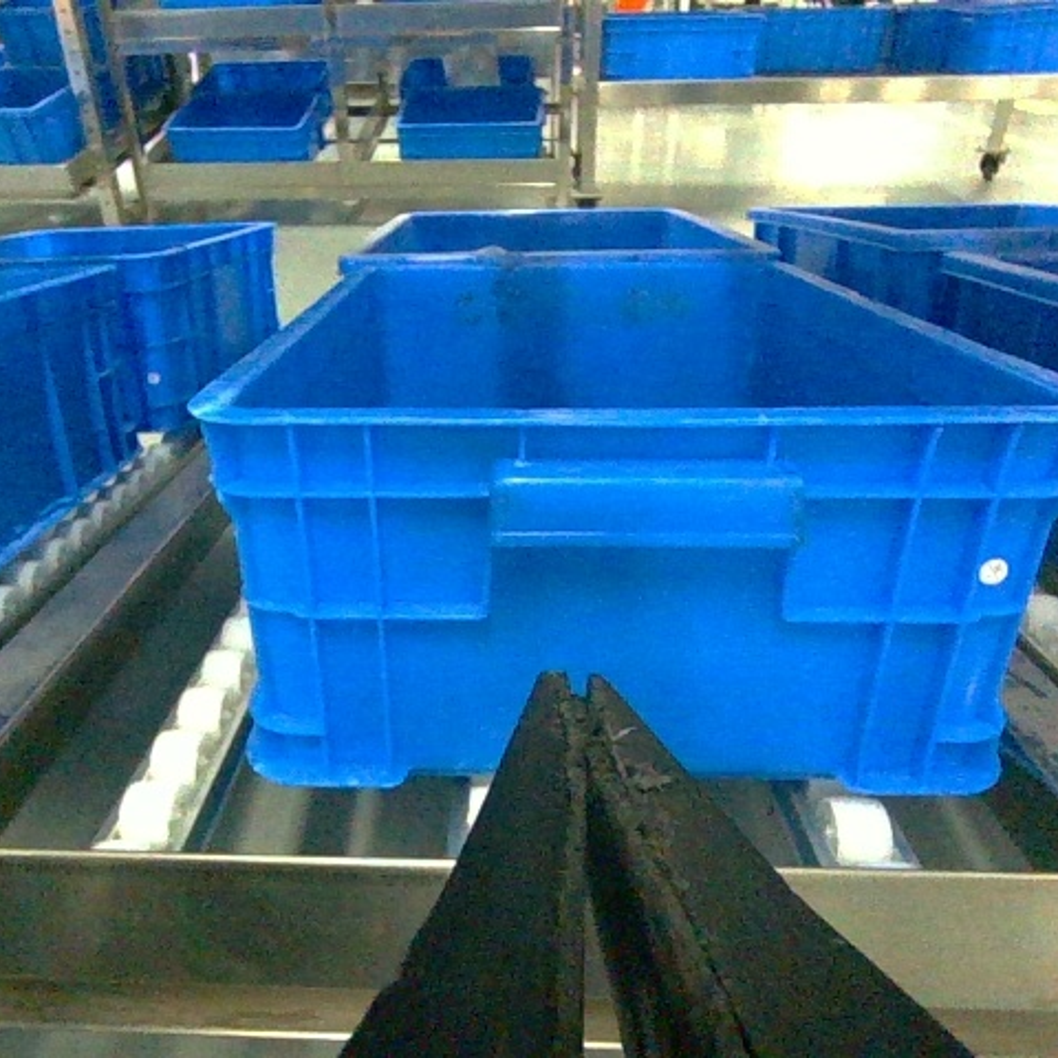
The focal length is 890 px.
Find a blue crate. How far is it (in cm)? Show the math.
Pixel: (494, 474)
Endpoints: (233, 514), (1050, 527)
Size in pixels = √((1050 − 233)² + (527 − 514)²) = 817 px
Actual size ≈ 29.4 cm
Distance from the camera = focal length × actual size / size in pixels = 890 × 29.4 / 817 = 32.0 cm
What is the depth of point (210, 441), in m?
0.314
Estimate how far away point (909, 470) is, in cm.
30.3
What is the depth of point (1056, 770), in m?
0.353
